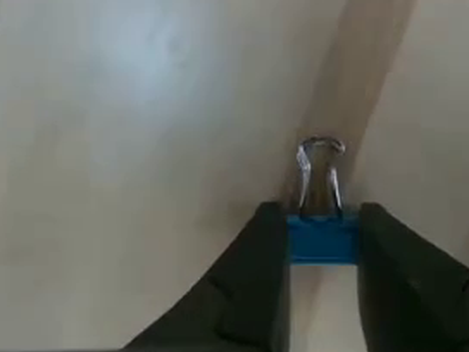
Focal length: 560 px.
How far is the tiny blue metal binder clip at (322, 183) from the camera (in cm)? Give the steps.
Physical size ≈ 2.4 cm
Endpoints: (322, 137), (322, 263)
Size in the image = 263 − 137 = 126 px
Depth = focal length × physical size / size in the image = 560 × 2.4 / 126 = 10.7 cm
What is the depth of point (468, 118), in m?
0.111
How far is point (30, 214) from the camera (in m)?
0.111
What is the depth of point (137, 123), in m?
0.109
